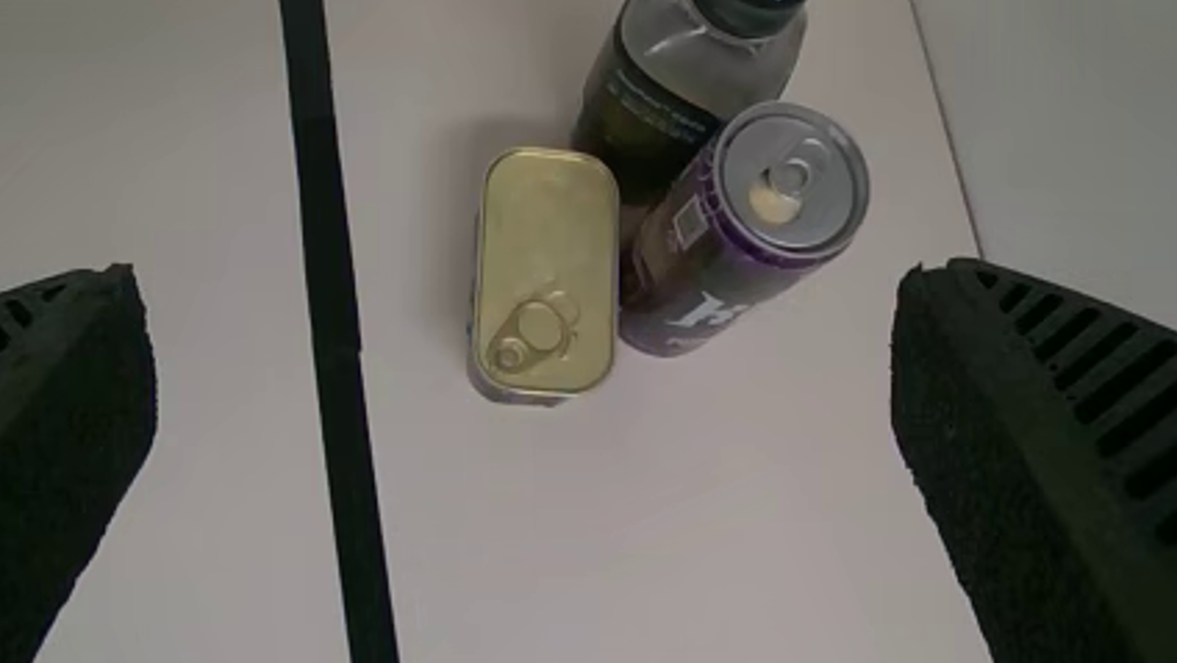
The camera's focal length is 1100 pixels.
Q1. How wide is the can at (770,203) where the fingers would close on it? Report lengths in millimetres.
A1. 51

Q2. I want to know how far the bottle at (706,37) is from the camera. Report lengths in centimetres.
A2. 37.9

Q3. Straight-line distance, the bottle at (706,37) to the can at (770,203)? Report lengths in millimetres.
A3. 67

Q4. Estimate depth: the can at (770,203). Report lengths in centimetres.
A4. 35.2

